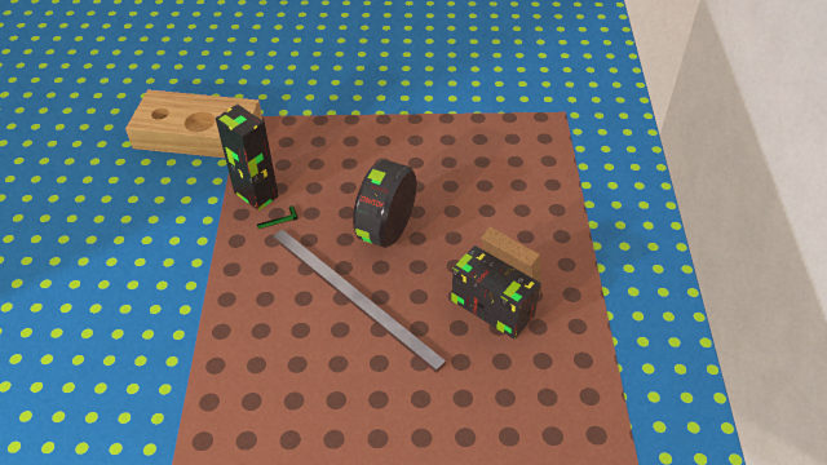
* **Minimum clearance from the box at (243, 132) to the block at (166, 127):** 3.3 centimeters
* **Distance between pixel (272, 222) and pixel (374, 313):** 16.2 centimeters
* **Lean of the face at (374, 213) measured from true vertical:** 32 degrees
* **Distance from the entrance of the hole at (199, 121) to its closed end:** 1.2 centimeters
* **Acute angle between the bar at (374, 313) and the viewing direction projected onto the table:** 45 degrees
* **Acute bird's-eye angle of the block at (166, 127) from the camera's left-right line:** 9 degrees
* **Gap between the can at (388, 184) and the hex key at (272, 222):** 7.6 centimeters
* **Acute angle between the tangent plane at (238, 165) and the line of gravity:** 0 degrees
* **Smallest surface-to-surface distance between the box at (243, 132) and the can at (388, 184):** 11.1 centimeters
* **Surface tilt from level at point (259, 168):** 90 degrees
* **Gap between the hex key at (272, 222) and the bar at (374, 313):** 1.3 centimeters
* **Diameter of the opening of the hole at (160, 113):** 2.0 centimeters
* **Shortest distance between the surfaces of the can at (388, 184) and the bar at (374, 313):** 4.0 centimeters
